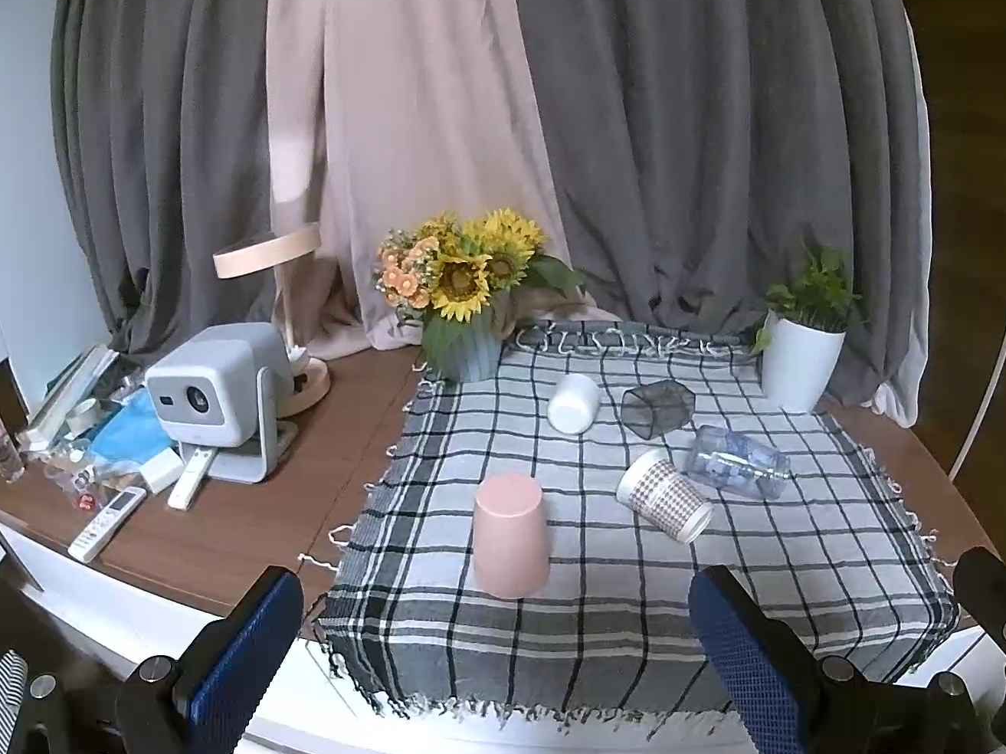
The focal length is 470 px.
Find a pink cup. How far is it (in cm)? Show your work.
Pixel: (511, 546)
Edge pixels: (473, 535), (548, 535)
Apparent span = 548 - 473 = 75 px
True span ~ 6.6 cm
Depth = focal length * true span / apparent span = 470 * 6.6 / 75 = 41.4 cm
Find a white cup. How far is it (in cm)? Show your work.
Pixel: (575, 401)
Edge pixels: (561, 432), (588, 376)
Apparent span = sqrt((588 - 561)**2 + (432 - 376)**2) = 62 px
True span ~ 8.8 cm
Depth = focal length * true span / apparent span = 470 * 8.8 / 62 = 66.7 cm
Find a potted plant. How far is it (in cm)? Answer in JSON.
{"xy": [801, 339], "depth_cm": 60.0}
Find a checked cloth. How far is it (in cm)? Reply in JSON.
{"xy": [835, 560], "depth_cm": 42.1}
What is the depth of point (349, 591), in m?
0.44
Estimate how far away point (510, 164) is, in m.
0.68
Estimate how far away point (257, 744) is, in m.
0.88
